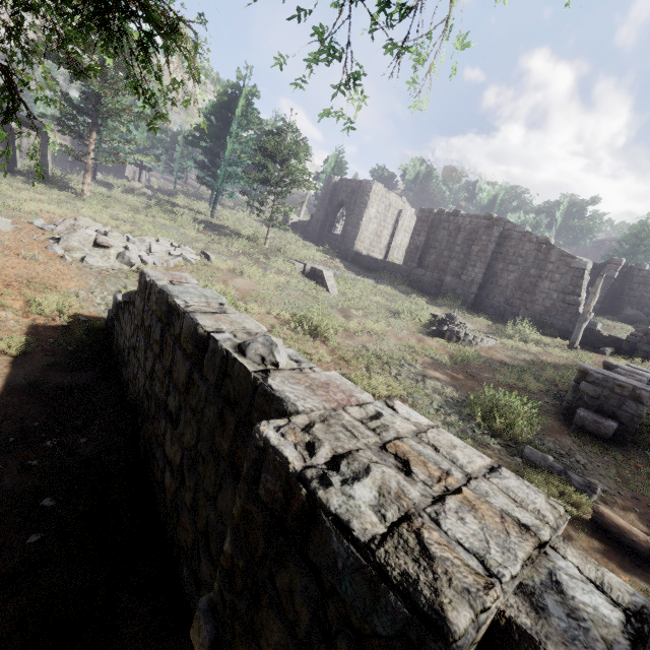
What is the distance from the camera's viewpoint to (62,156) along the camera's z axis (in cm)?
6159

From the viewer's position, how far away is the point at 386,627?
3.72 ft

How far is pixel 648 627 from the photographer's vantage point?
1.27 metres

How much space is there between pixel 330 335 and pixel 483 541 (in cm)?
1002

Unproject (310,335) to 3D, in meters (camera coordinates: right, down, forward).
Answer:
(-0.50, 0.36, 11.02)

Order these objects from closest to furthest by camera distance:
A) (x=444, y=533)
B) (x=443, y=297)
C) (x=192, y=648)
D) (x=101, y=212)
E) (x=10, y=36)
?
(x=444, y=533) < (x=10, y=36) < (x=192, y=648) < (x=101, y=212) < (x=443, y=297)

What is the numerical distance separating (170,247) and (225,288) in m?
3.72

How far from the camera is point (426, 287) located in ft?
77.6

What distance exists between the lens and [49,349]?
623cm

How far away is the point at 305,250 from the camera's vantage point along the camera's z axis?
22.7 metres

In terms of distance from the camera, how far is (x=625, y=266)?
2267 cm

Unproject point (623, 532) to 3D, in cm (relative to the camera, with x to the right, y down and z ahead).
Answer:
(479, 334, 522)

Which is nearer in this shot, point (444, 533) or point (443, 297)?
point (444, 533)

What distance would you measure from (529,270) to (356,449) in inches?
831

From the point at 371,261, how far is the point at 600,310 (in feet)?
55.7

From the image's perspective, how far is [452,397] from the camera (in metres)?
9.16

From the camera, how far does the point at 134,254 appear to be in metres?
11.1

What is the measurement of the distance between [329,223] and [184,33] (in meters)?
27.9

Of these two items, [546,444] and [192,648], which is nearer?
[192,648]

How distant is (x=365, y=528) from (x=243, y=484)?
89 cm

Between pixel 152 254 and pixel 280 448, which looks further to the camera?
pixel 152 254

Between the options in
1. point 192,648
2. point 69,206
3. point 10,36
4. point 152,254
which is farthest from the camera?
point 69,206

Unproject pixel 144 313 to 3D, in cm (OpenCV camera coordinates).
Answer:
(-284, -18, 512)
